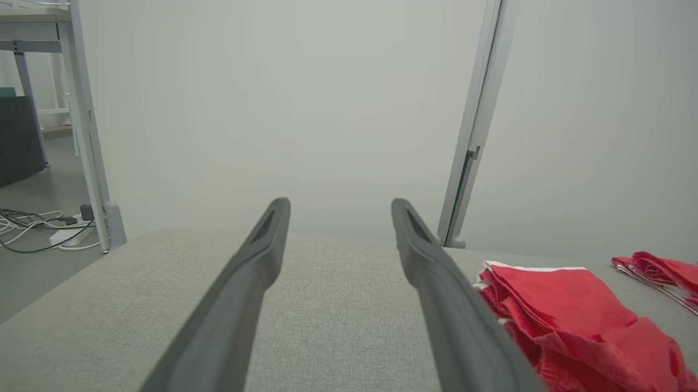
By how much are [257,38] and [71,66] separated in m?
0.569

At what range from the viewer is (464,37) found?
1.968ft

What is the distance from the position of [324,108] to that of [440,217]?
0.433 metres

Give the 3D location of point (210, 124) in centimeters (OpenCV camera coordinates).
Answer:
(-36.3, -16.7, 70.8)

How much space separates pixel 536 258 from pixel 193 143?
2.748ft

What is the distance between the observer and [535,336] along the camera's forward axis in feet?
0.683

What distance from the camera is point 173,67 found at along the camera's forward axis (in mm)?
667

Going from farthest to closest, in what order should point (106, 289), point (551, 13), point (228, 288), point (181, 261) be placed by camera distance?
point (551, 13), point (181, 261), point (106, 289), point (228, 288)

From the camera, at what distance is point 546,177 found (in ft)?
2.258

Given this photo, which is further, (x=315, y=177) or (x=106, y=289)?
(x=315, y=177)

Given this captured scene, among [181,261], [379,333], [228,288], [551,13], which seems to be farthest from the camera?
[551,13]

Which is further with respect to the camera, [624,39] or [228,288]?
[624,39]

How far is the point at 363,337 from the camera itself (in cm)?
26.4

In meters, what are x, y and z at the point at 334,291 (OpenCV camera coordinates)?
(-0.015, 0.129, 0.327)

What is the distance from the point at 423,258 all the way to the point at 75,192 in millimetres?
2077

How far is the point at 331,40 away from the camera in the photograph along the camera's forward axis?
2.038 ft

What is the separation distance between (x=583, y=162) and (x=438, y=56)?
46.6cm

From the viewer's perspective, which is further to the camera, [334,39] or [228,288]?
[334,39]

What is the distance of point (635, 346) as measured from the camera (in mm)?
198

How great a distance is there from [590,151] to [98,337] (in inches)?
38.68

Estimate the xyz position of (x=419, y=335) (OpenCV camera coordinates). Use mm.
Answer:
(74, 153, 270)

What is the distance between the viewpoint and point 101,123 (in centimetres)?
73.2

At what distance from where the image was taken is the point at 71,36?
68.3 centimetres
